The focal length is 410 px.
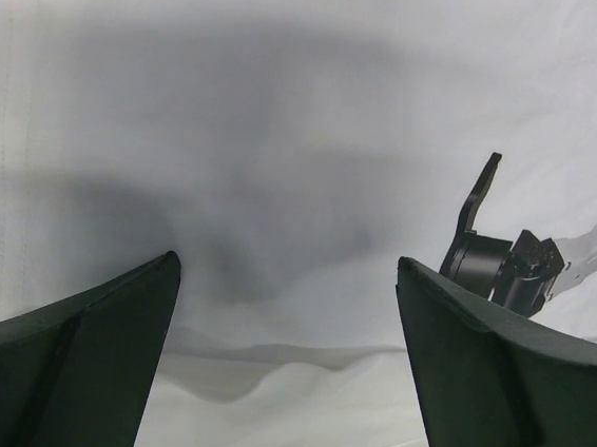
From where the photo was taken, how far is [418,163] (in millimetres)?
176

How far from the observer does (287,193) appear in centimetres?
15.7

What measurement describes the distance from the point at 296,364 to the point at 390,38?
0.479ft

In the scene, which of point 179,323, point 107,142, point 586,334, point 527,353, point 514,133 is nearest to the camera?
point 527,353

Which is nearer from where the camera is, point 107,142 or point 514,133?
point 107,142

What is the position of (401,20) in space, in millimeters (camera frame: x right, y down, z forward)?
(37, -74, 147)

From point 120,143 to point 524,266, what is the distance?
0.217 m

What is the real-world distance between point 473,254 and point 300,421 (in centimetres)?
12.3

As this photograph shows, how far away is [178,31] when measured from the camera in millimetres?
122

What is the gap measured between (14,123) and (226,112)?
0.061 metres

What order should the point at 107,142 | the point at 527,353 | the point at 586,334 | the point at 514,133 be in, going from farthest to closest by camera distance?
1. the point at 586,334
2. the point at 514,133
3. the point at 107,142
4. the point at 527,353

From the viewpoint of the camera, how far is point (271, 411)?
0.202m

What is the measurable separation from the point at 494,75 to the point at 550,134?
0.173 feet

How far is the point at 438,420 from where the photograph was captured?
0.105 meters

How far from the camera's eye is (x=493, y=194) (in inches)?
7.90

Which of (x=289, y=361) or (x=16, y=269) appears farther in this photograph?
(x=289, y=361)

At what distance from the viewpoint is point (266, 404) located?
0.199 meters

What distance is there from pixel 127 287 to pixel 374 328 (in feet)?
0.433

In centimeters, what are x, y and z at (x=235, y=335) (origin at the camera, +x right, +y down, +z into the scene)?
(-2.6, 4.7, 17.5)

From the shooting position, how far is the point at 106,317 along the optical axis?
0.099 meters

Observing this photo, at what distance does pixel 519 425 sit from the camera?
6.6 cm

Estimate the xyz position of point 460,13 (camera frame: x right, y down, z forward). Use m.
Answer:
(0.062, -0.081, 0.155)

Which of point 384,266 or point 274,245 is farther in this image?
point 384,266
